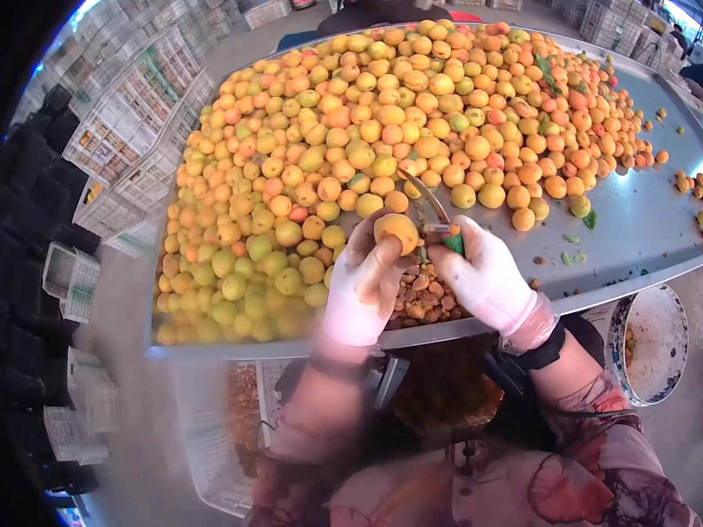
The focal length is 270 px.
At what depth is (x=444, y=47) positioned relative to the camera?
16.31 inches

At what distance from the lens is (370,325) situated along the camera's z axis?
0.278 meters

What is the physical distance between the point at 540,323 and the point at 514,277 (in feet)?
0.172

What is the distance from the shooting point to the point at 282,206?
18.95 inches

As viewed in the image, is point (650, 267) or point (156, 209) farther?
point (156, 209)

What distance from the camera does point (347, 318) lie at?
274 millimetres

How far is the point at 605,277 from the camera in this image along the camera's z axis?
34.0 cm

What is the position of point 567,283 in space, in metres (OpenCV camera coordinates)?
(0.375, 0.033, 0.364)

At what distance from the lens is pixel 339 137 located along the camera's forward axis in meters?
0.475

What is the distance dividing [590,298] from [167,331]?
87.2cm

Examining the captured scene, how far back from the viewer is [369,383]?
0.922 feet

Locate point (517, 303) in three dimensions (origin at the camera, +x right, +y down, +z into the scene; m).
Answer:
(0.150, 0.037, 0.212)

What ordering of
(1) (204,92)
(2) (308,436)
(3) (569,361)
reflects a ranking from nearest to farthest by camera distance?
1. (3) (569,361)
2. (2) (308,436)
3. (1) (204,92)

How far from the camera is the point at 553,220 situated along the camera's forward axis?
0.406 m

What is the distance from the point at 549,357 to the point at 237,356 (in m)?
0.455

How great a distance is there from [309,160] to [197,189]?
0.287 metres

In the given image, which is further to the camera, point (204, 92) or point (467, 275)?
point (204, 92)

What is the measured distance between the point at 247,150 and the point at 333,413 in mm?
540

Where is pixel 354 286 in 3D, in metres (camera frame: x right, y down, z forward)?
(0.002, 0.022, 0.262)

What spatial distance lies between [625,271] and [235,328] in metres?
0.750

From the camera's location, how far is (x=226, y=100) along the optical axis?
54.1cm

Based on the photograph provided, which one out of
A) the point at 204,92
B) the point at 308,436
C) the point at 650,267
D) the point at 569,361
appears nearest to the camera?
the point at 569,361

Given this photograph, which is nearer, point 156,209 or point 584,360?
point 584,360
